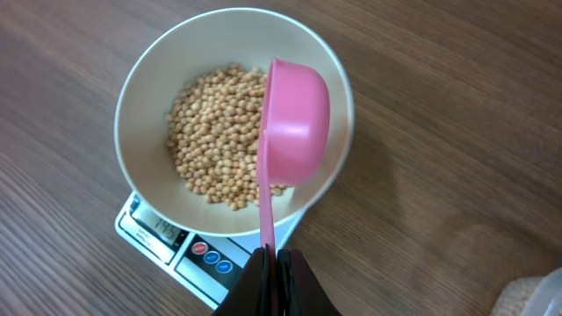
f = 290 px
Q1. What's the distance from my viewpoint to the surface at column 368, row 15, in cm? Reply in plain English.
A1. The camera sees the surface at column 368, row 15 at a depth of 31.9 centimetres.

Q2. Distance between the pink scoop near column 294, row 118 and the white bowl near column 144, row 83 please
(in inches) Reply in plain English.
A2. Going straight from the pink scoop near column 294, row 118 to the white bowl near column 144, row 83 covers 5.8 inches.

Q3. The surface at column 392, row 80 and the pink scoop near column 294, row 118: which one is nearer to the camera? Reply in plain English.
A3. In the depth comparison of the surface at column 392, row 80 and the pink scoop near column 294, row 118, the closer one is the pink scoop near column 294, row 118.

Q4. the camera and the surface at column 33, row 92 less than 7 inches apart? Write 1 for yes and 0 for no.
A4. 0

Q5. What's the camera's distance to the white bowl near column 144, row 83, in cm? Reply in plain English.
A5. Relative to the camera, the white bowl near column 144, row 83 sits at a depth of 22.2 centimetres.

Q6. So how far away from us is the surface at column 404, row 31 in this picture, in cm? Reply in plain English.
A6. The distance between the lens and the surface at column 404, row 31 is 31.1 centimetres.

